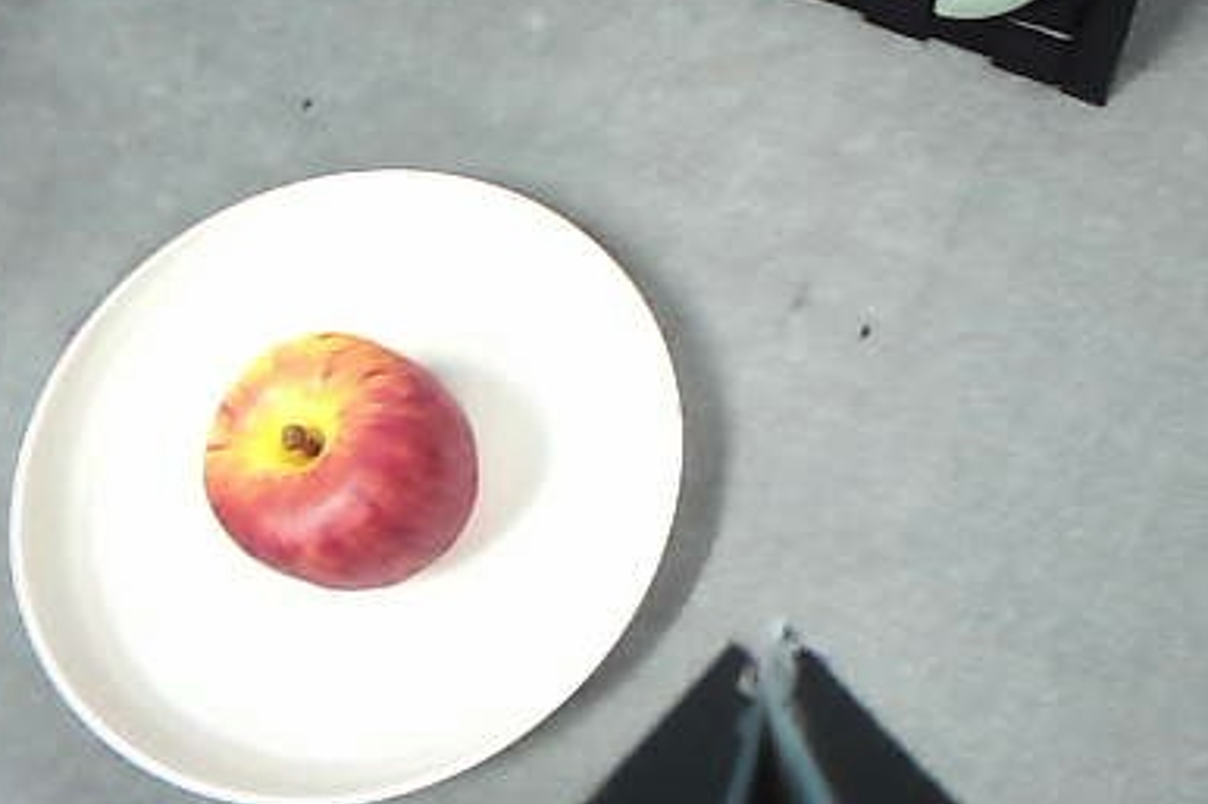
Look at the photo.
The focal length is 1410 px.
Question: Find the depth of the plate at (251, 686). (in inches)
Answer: 16.5 inches, roughly.

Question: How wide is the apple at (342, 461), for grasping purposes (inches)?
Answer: 2.9 inches wide.

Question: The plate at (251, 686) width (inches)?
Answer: 8.1 inches, roughly.

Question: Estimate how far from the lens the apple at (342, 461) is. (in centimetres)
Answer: Roughly 38.3 centimetres.

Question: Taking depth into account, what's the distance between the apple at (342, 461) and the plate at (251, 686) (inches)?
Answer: I get 3.4 inches.

